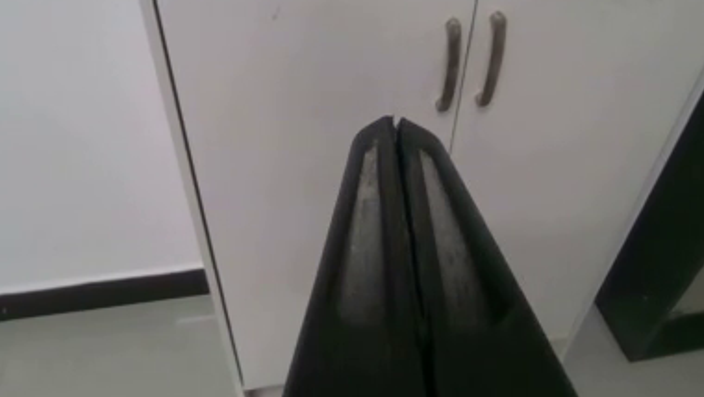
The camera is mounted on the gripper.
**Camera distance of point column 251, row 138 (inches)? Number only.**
21.4

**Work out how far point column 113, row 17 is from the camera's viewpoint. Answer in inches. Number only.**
29.2

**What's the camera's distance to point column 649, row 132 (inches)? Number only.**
25.7

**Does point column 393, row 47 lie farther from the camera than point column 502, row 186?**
no

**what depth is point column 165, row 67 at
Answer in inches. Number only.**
18.2

